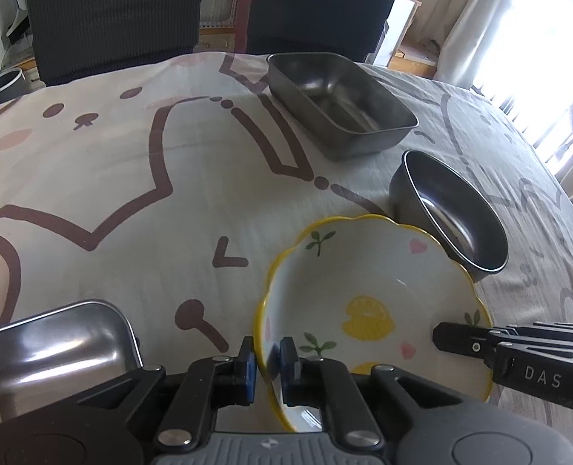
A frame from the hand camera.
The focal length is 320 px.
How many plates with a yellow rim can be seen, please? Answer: Just one
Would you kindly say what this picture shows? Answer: A black gripper is at a decorated, yellow-rimmed plate on a patterned tablecloth, with metal containers nearby.
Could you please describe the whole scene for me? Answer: A white plate with a wavy yellow rim and fruit-like decorations is tilted up on a table covered with a pale cloth printed with brown lines and shapes. Shiny metal containers sit around it, and black gripper parts reach in from the bottom and right edges. Dark chair backs and a bright, curtained area are visible behind the table.
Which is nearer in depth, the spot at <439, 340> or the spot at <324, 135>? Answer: The spot at <439, 340>.
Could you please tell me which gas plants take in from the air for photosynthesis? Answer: Carbon dioxide
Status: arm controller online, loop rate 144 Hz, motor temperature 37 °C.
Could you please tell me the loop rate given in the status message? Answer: The loop rate is 144 Hz.
